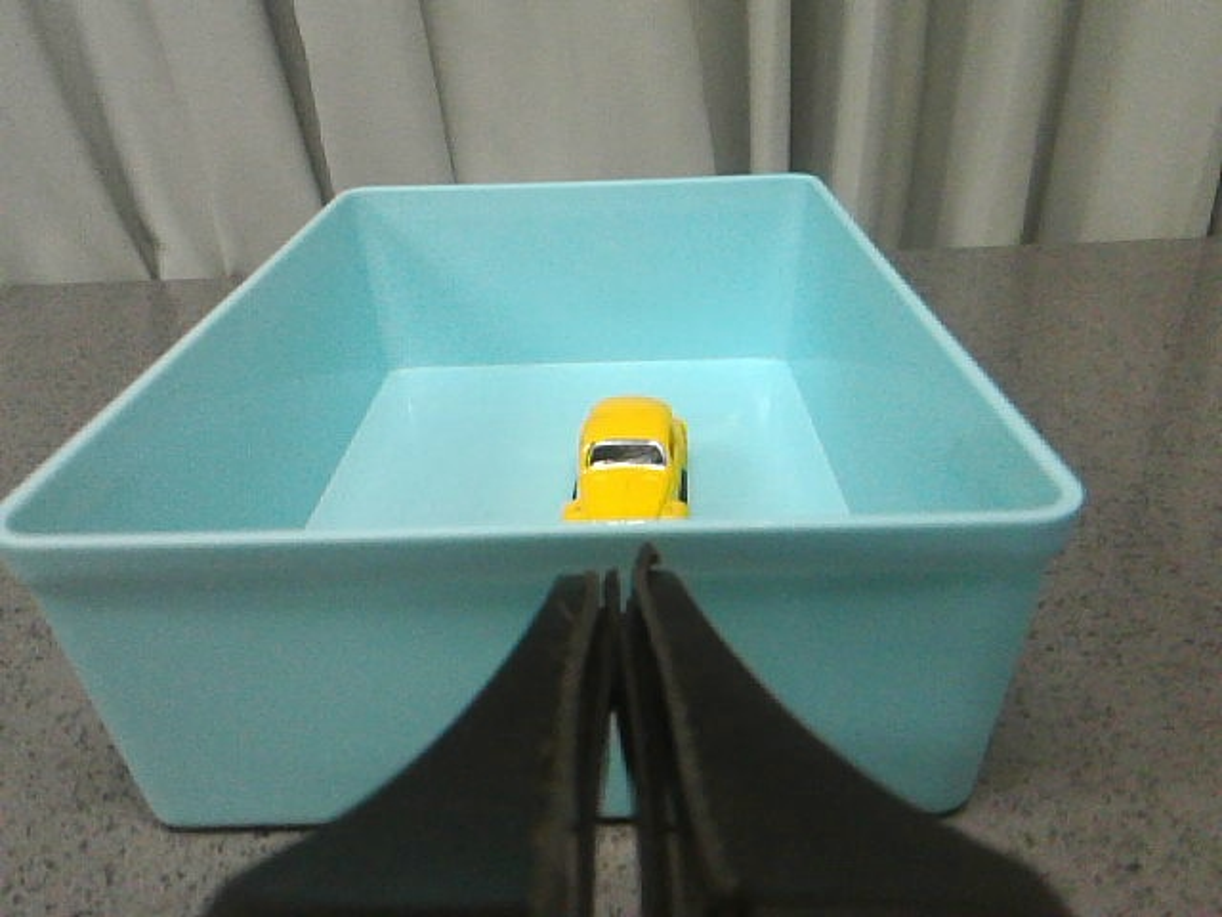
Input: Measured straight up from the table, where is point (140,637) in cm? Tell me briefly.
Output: Its height is 7.4 centimetres.
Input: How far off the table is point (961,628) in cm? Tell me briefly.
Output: Its height is 6.9 centimetres.
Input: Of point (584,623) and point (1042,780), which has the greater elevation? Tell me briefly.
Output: Point (584,623) is higher.
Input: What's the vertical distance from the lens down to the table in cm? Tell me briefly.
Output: The camera is at 21.1 centimetres.
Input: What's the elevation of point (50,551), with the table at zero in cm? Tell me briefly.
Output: It's 10.1 centimetres up.
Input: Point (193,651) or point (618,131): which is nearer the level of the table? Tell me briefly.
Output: Point (193,651) is lower.
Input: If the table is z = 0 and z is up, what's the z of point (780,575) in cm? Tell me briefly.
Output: It's 8.6 centimetres up.
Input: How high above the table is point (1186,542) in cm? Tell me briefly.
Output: Its height is 0.0 centimetres.
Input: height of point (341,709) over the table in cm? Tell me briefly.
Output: Its height is 4.9 centimetres.
